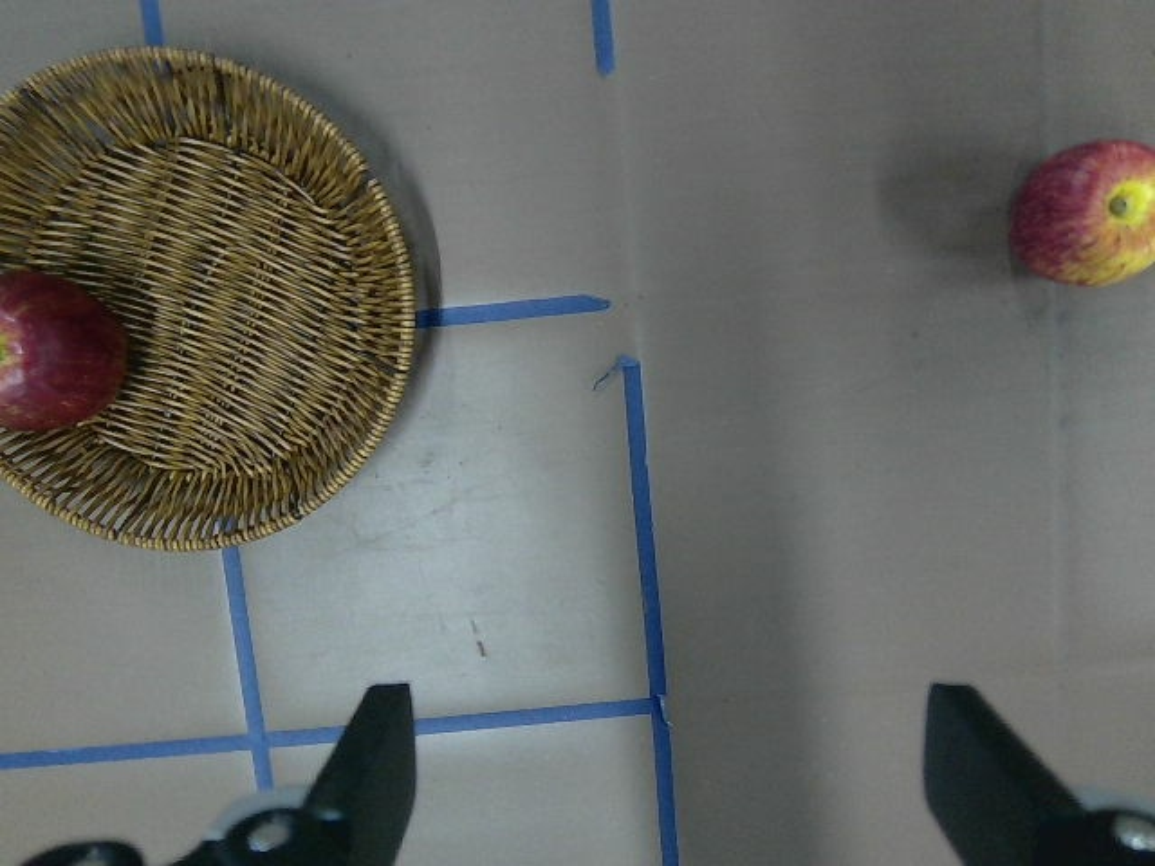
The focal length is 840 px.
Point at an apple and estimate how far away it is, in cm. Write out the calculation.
Pixel: (62, 341)
Edges: (64, 278), (64, 426)
Apparent size = 426 - 278 = 148 px
Physical size ~ 7.2 cm
Distance = focal length * physical size / apparent size = 840 * 7.2 / 148 = 40.9 cm
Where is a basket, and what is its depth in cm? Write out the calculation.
Pixel: (174, 181)
Edges: (207, 55), (207, 549)
Apparent size = 549 - 55 = 494 px
Physical size ~ 24.7 cm
Distance = focal length * physical size / apparent size = 840 * 24.7 / 494 = 42.0 cm
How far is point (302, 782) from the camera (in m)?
0.51
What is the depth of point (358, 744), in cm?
12.0
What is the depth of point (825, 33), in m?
0.44
